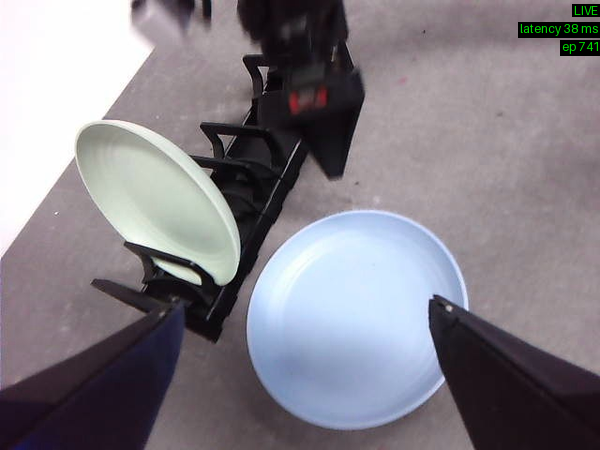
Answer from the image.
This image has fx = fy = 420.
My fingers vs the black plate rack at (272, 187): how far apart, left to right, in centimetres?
4.0 centimetres to the left, roughly.
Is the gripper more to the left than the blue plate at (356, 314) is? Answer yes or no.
yes
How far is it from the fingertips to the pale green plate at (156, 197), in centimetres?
I'd put it at 34.8 centimetres.
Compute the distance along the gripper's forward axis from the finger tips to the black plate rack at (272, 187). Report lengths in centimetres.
35.2 centimetres in the pointing direction.
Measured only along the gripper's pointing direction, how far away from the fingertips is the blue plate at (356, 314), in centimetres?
Looks like 22.2 centimetres.
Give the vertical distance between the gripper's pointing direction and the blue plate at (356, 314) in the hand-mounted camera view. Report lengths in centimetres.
14.1 centimetres down in the tool frame.
